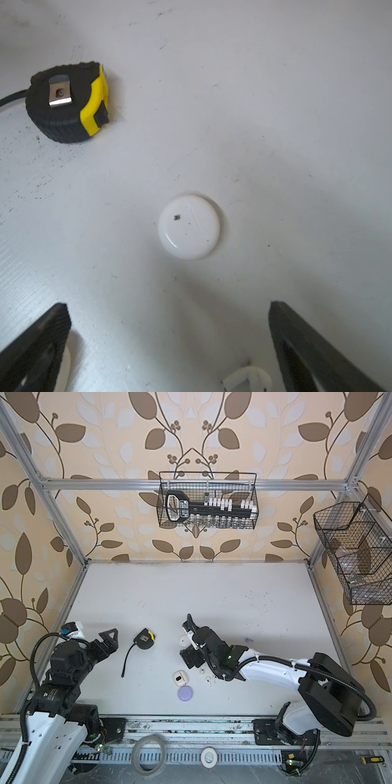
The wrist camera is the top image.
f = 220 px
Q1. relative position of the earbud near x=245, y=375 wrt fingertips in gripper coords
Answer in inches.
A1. right: 2.1, then down: 3.6, then forward: 0.8

